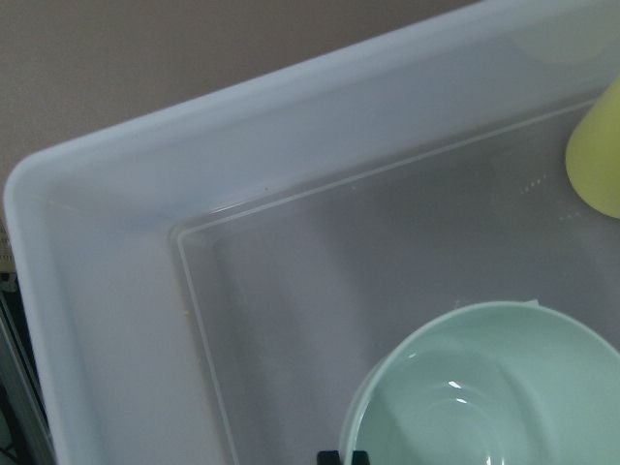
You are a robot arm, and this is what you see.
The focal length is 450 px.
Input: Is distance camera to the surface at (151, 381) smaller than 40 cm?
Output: Yep
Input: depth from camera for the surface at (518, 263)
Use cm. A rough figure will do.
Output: 22
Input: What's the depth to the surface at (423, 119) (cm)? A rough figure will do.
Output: 21
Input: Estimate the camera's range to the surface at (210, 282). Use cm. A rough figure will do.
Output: 24
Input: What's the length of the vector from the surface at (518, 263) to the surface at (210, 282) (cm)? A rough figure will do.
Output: 16
